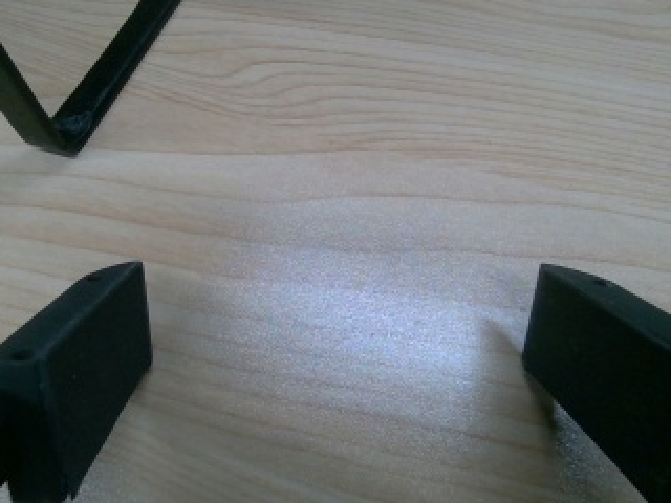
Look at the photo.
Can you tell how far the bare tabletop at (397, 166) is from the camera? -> 0.176 metres
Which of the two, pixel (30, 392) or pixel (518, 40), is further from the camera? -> pixel (518, 40)
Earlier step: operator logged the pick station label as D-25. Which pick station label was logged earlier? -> D-25
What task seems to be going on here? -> Unclear; gripper open over a table
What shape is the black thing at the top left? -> It's a thin strip bent into a V-like angle.
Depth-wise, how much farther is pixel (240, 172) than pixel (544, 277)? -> 0.067 metres
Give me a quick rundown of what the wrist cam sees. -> A light wood-grain surface fills most of the view, with a bright patch of glare near the middle. Dark gripper fingers come in from the lower left and lower right with nothing between them. A bent black strip-like piece sits at the upper left, partly cut off by the frame.
